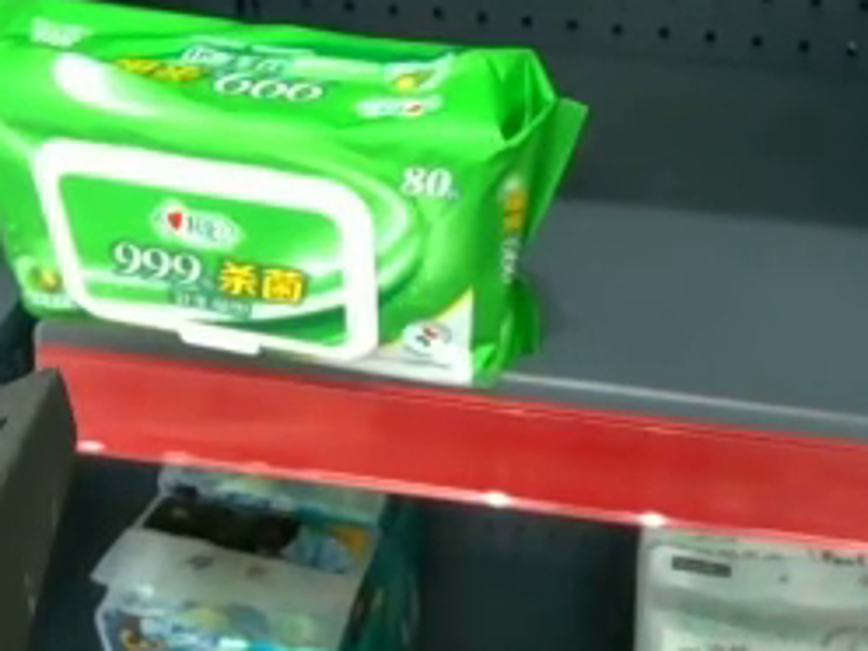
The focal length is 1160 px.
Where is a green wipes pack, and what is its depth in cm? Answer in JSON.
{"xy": [274, 187], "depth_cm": 35.4}
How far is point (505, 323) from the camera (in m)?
0.401
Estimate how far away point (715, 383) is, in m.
0.414
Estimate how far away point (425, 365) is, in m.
0.402
